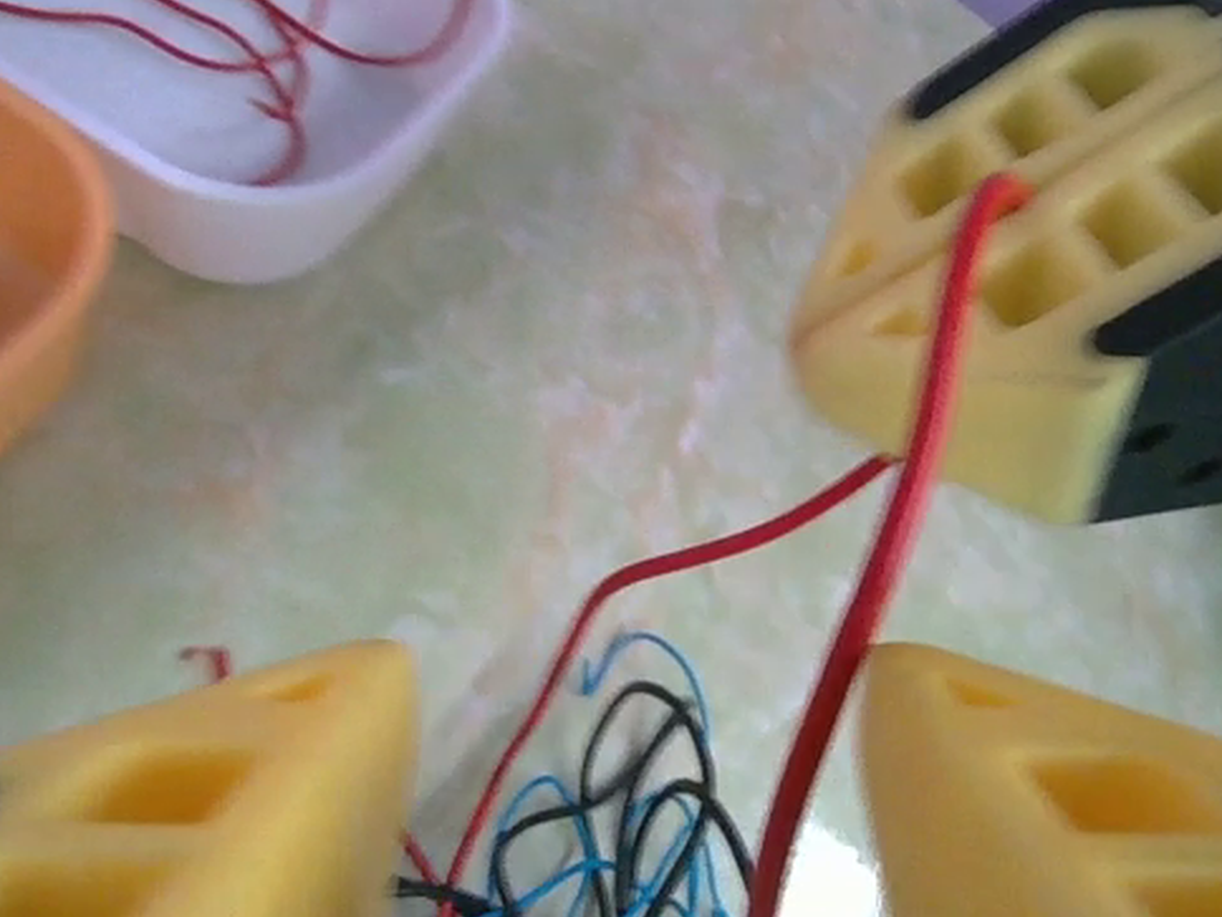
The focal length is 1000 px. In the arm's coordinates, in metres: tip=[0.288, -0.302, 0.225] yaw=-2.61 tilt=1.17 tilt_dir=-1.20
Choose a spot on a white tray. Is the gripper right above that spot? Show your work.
White tray: at (324, 193)
Spot straight below the gripper: (353, 876)
Error right in the image ≈ -0.046 m
Error up in the image ≈ 0.165 m
Image right, in the arm's axes = (cos(yaw), sin(yaw)) = (cos(-2.61), sin(-2.61)) = (-0.862, -0.507)
Image up, in the arm's axes = (-sin(yaw), cos(yaw)) = (0.507, -0.862)
Move = error right · image right + error up · image up = -0.046 · (-0.862, -0.507) + 0.165 · (0.507, -0.862) = (0.123, -0.119) m
Goal = tip + move = (0.288, -0.302) + (0.123, -0.119) = (0.411, -0.421) m
Distance to move = √(0.123² + (-0.119)²) = 0.171 m
Lined up (within 0.02 m)? 0.171 ≥ 0.02, so no
